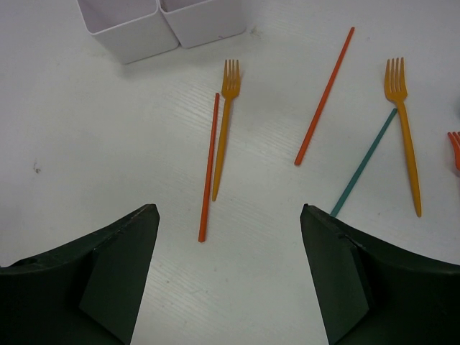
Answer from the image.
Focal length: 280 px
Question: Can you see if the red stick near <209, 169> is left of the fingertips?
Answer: yes

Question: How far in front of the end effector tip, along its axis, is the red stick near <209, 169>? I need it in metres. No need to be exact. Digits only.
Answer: 0.15

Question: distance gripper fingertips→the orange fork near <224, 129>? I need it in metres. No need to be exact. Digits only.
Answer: 0.21

